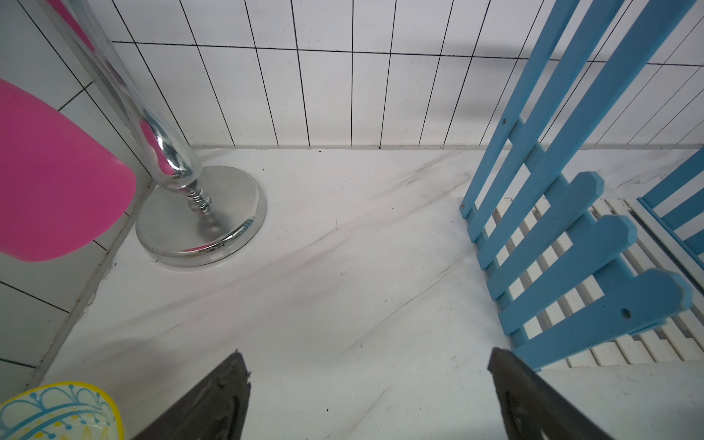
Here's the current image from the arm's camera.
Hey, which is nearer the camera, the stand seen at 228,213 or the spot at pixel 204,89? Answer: the stand seen at 228,213
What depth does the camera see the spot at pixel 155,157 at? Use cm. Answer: roughly 24.0 centimetres
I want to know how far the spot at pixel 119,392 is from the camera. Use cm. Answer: roughly 21.3 centimetres
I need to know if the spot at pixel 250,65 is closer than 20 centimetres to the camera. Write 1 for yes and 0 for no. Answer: 0
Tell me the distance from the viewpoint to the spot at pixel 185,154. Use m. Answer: roughly 0.255 metres
